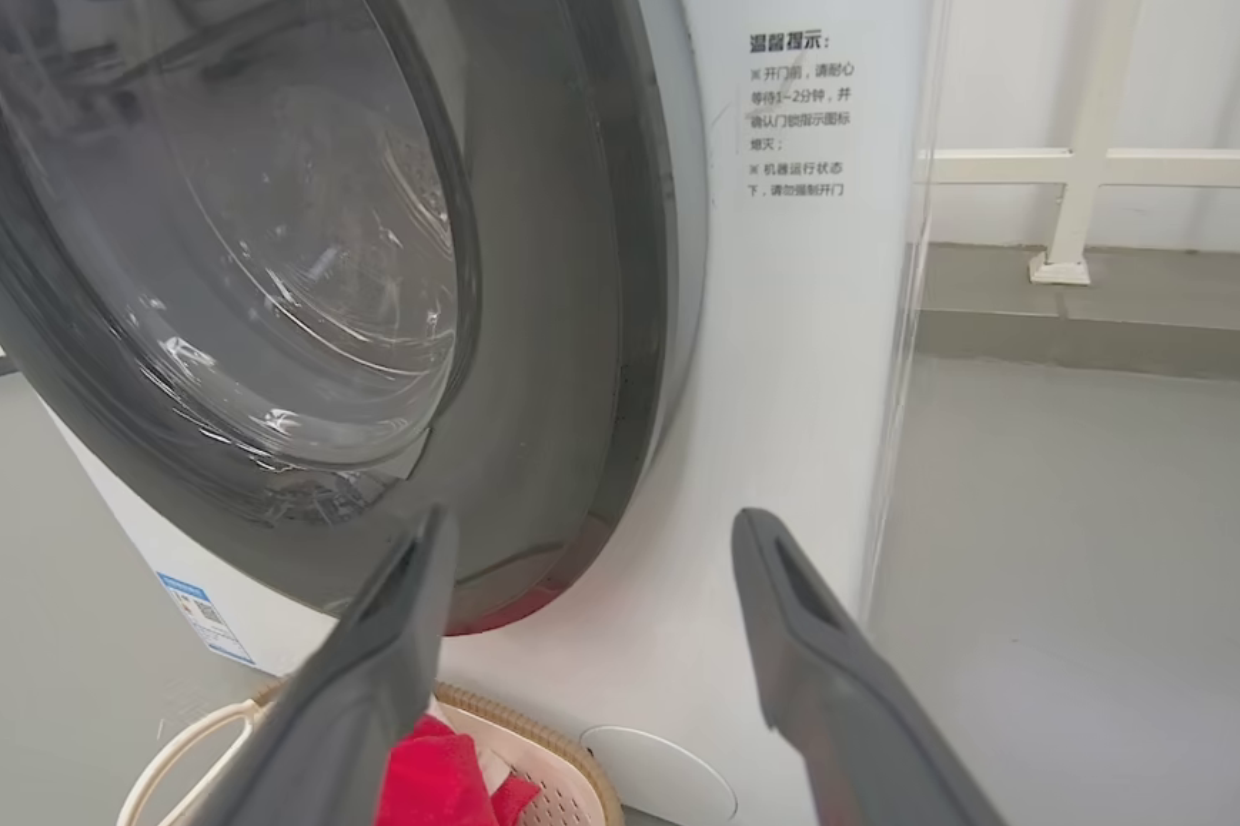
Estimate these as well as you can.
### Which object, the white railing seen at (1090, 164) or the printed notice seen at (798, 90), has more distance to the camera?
the white railing

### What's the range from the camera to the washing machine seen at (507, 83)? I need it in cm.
20.4 cm

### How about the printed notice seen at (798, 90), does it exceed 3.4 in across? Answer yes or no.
no

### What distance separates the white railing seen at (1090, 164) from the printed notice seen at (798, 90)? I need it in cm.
103.4 cm

